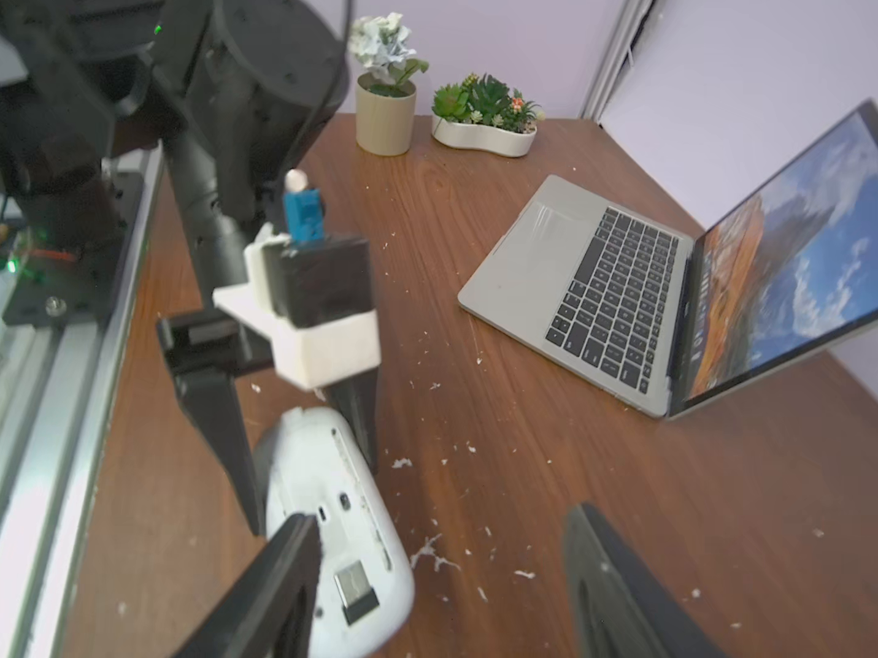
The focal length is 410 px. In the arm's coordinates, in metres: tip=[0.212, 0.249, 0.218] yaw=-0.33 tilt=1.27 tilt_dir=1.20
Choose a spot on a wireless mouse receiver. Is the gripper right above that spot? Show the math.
Wireless mouse receiver: at (359, 594)
Going straight down, the gripper lands at: (396, 631)
Gap right in the picture ≈ -0.017 m
Gap up in the picture ≈ 0.011 m
Picture right, in the arm's axes = (cos(yaw), sin(yaw)) = (cos(-0.33), sin(-0.33)) = (0.946, -0.324)
Picture up, in the arm's axes = (-sin(yaw), cos(yaw)) = (0.324, 0.946)
Move = gap right * picture right + gap up * picture up = -0.017 * (0.946, -0.324) + 0.011 * (0.324, 0.946) = (-0.013, 0.016) m
Target = tip + move = (0.212, 0.249) + (-0.013, 0.016) = (0.199, 0.265) m
Distance to move = sqrt((-0.013)^2 + 0.016^2) = 0.021 m
Lined up (within 0.02 m)? 0.021 >= 0.02, so no
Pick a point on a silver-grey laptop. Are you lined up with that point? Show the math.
Silver-grey laptop: at (586, 283)
Going straight down, the gripper lands at: (396, 631)
Gap right in the picture ≈ 0.198 m
Gap up in the picture ≈ 0.308 m
Picture right, in the arm's axes = (cos(yaw), sin(yaw)) = (cos(-0.33), sin(-0.33)) = (0.946, -0.324)
Picture up, in the arm's axes = (-sin(yaw), cos(yaw)) = (0.324, 0.946)
Move = gap right * picture right + gap up * picture up = 0.198 * (0.946, -0.324) + 0.308 * (0.324, 0.946) = (0.287, 0.227) m
Target = tip + move = (0.212, 0.249) + (0.287, 0.227) = (0.499, 0.476) m
Distance to move = sqrt(0.287^2 + 0.227^2) = 0.366 m
Lined up (within 0.02 m)? 0.366 >= 0.02, so no
